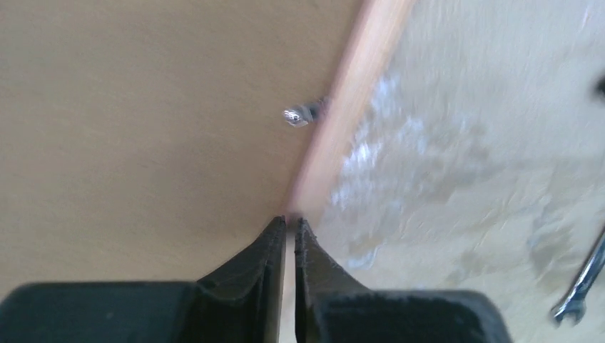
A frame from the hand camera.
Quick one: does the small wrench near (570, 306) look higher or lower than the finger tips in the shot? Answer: Lower.
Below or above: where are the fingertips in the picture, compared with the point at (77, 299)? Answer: Above.
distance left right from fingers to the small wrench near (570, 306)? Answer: Right 0.192 m.
